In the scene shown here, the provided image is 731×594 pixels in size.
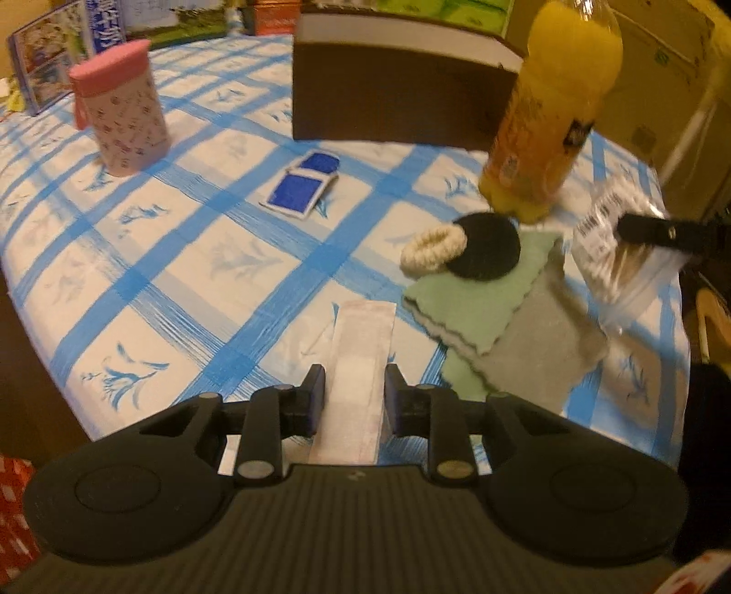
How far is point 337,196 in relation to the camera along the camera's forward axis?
0.997 ft

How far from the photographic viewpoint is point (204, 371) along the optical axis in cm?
20.0

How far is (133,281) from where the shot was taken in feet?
0.752

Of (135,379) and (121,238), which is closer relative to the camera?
(135,379)

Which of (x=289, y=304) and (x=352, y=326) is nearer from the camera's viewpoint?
(x=352, y=326)

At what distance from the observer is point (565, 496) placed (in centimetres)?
4.4

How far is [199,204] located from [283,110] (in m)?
0.192

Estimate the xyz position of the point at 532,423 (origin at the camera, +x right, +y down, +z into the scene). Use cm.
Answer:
(4.6, 3.6, 7.7)

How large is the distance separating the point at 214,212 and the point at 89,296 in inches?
5.25

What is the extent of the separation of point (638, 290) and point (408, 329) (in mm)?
162

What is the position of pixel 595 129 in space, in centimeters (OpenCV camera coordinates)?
(49.6, -33.3, 52.1)

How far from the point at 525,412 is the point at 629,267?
0.158 m

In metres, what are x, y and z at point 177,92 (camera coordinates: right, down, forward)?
(-0.284, -0.313, 0.420)

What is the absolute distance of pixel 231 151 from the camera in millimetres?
330

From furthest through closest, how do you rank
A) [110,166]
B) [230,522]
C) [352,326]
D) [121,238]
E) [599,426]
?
[110,166], [121,238], [599,426], [352,326], [230,522]

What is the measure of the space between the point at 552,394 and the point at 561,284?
0.093 metres

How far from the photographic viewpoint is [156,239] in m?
0.254

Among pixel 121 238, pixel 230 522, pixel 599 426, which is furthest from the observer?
pixel 121 238

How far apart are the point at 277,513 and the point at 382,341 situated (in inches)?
4.62

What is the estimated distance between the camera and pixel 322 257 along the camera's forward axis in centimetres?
26.3

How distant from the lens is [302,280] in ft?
0.816

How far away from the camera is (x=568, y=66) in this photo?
0.190m
